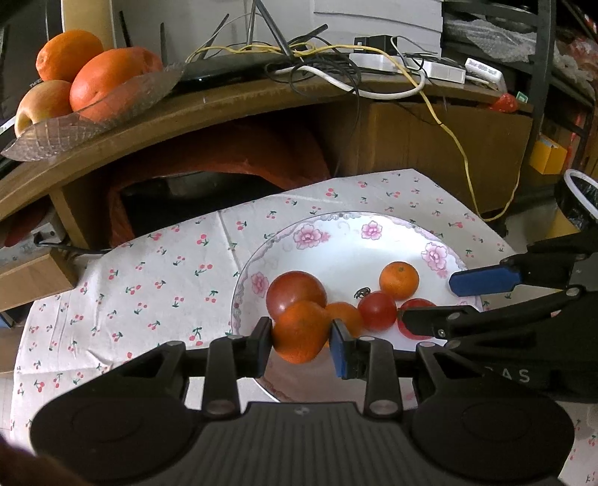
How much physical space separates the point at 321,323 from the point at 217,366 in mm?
70

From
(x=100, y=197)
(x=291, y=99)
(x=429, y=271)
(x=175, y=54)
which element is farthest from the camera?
(x=175, y=54)

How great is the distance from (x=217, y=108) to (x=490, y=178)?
51.3cm

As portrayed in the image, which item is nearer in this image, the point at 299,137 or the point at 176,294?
the point at 176,294

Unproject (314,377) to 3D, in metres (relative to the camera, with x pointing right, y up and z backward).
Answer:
(0.009, -0.078, -0.174)

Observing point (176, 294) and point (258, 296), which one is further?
point (176, 294)

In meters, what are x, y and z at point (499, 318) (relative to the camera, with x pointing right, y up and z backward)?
(0.082, -0.024, -0.091)

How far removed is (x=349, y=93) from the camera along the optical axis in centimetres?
27.1

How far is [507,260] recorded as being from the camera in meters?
0.14

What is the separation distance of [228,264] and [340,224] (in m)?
0.11

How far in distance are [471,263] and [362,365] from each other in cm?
20.5

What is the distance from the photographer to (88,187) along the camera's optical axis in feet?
0.90

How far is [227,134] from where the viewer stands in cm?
36.0

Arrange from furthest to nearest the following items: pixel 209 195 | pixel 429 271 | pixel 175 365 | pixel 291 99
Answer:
1. pixel 209 195
2. pixel 291 99
3. pixel 429 271
4. pixel 175 365

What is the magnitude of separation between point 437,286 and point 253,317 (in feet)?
0.49

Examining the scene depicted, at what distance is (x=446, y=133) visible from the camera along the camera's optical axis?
357mm

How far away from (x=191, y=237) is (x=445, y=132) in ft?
1.28

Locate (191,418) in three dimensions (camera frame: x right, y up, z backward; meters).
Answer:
(-0.025, -0.037, -0.053)

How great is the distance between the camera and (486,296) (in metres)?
0.21

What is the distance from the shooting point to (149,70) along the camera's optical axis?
0.23 metres

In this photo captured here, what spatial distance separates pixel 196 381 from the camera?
183mm

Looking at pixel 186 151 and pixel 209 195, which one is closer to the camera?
pixel 186 151

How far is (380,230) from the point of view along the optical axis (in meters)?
0.24
